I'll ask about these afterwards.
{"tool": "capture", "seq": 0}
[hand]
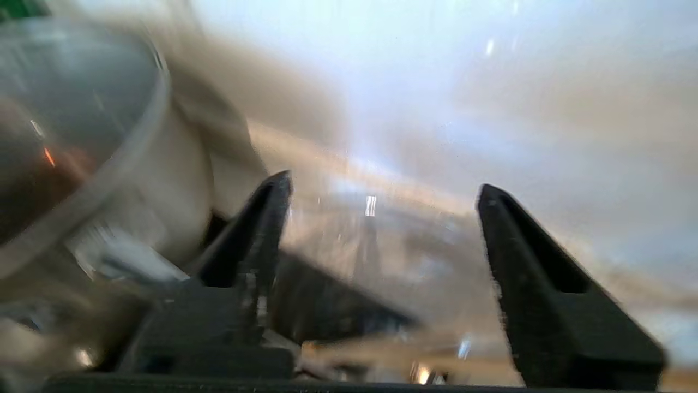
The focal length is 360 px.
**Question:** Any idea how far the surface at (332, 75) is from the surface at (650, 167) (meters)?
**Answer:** 0.188

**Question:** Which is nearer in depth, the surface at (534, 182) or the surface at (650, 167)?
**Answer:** surface at (650, 167)

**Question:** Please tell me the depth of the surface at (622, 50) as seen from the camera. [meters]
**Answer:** 0.152

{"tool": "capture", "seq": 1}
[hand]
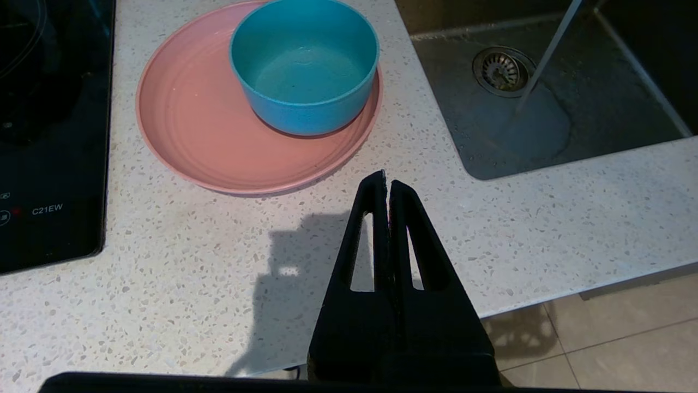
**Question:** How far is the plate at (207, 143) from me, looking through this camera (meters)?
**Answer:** 0.294

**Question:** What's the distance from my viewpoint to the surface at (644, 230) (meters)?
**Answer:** 0.277

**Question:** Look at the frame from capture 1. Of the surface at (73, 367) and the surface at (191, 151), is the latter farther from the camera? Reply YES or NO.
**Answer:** YES

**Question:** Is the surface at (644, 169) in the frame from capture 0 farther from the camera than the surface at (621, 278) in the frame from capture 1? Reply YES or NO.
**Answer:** NO

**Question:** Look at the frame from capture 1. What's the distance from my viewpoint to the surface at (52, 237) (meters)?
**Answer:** 0.259

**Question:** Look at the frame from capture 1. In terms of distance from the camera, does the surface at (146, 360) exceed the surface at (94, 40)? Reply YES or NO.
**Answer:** NO

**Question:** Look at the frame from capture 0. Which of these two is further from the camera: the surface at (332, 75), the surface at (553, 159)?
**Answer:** surface at (332, 75)

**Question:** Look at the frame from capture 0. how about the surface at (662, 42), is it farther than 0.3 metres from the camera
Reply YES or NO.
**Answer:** NO

